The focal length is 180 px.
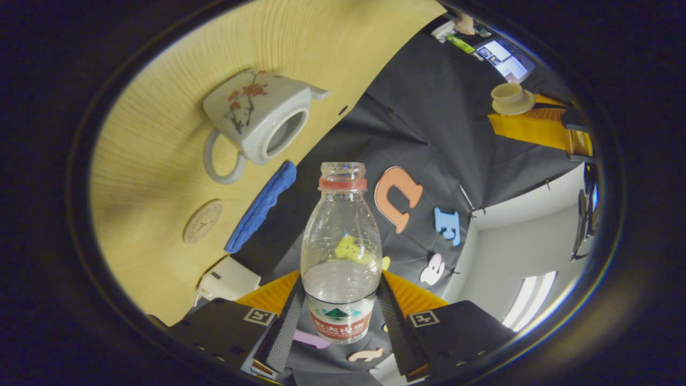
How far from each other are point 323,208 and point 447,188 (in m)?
1.282

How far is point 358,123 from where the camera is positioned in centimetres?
88.4

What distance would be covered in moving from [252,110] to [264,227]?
1.976 ft

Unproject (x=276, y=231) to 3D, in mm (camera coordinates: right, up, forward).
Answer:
(-271, -157, 633)

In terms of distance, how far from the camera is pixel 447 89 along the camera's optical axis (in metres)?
0.570

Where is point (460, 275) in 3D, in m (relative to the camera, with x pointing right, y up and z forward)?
(1.708, -1.315, 1.803)

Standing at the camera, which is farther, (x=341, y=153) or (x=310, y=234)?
(x=341, y=153)

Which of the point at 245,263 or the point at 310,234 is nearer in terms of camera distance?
the point at 310,234

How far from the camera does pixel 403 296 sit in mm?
89

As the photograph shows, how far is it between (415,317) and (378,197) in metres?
0.800

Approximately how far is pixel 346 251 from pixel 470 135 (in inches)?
39.87

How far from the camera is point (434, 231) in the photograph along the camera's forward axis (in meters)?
1.019

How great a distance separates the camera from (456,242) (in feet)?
3.696

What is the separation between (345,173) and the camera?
0.107 metres

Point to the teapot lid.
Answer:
[512, 97]

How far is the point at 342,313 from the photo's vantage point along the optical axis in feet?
0.321

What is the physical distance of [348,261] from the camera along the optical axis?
0.101 meters

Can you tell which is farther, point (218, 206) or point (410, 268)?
point (410, 268)

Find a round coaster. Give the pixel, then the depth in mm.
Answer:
(202,221), 223 mm
